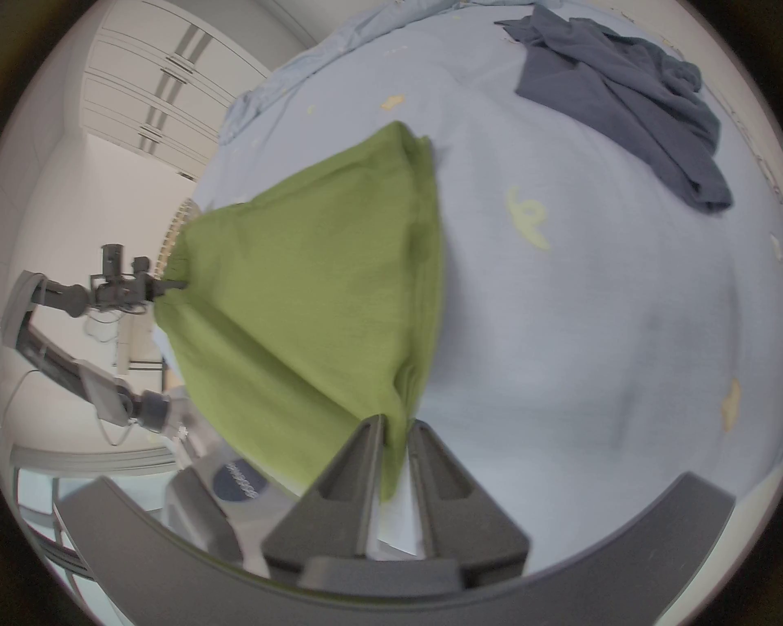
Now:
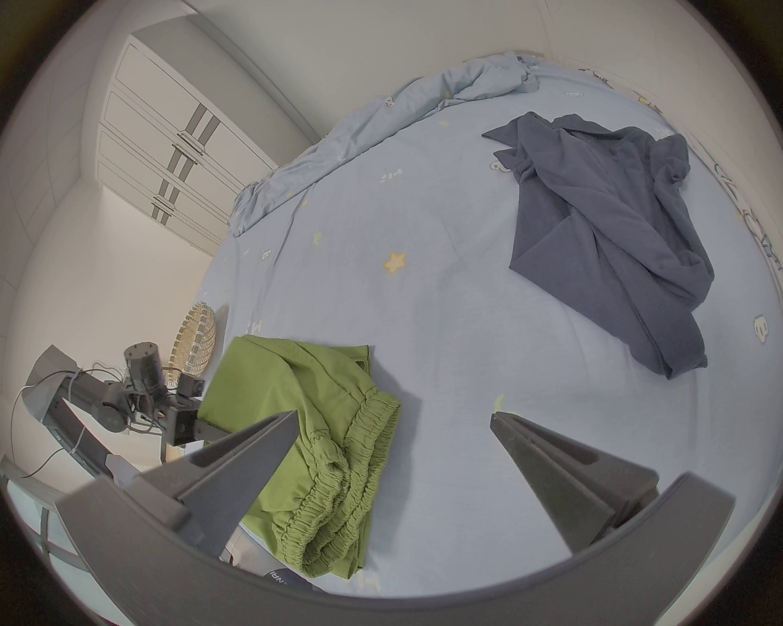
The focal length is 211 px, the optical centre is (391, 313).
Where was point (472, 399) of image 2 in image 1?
[475, 189]
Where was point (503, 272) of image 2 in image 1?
[508, 96]
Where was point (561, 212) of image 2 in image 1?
[569, 66]
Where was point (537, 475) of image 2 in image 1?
on the gripper
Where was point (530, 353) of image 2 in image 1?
[542, 150]
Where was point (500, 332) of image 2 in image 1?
[506, 133]
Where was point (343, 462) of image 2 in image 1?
moved
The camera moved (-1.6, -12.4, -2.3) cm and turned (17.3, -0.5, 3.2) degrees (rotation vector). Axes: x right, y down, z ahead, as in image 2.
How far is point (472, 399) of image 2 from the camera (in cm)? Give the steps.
Same point in image 1: (475, 189)
Lens distortion: too large to triangulate
Depth by eye ≈ 17.3 cm
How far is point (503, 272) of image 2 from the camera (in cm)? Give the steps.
Same point in image 1: (508, 96)
Lens distortion: too large to triangulate
Depth by eye ≈ 20.6 cm
